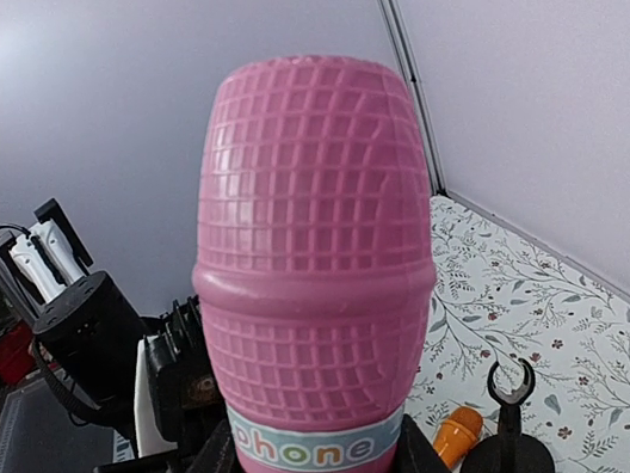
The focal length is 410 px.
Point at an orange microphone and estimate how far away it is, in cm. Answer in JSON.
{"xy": [458, 432], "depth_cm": 40.2}
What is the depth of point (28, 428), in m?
0.69
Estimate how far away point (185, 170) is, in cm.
80.8
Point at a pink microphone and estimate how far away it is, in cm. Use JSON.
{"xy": [315, 276], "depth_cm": 5.5}
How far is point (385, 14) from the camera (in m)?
0.79
